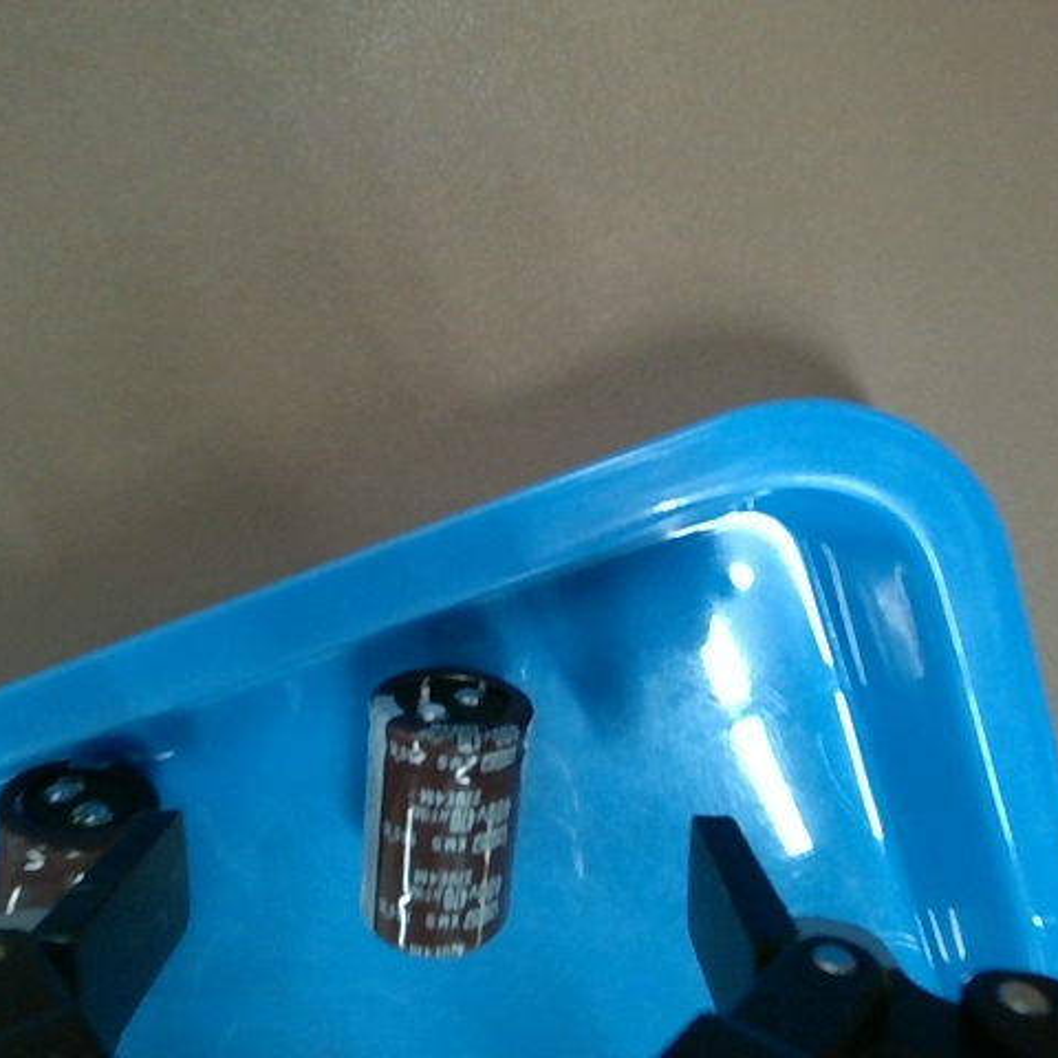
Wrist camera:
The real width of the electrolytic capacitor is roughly 1 in.
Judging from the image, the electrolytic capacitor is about 2 in long.
